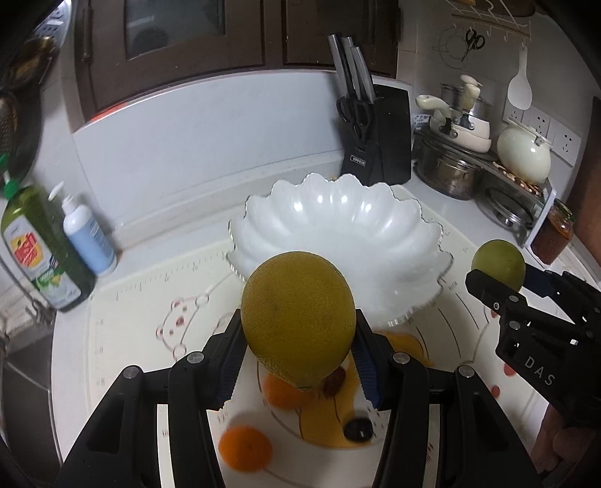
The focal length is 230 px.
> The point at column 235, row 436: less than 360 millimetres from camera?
yes
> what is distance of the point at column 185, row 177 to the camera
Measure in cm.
around 36.9 centimetres
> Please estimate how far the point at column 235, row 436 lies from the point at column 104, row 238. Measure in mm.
around 372 millimetres
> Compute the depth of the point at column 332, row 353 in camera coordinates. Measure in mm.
around 84 millimetres
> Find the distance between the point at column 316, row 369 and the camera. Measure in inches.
around 3.3 inches
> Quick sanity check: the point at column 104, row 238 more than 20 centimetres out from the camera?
yes
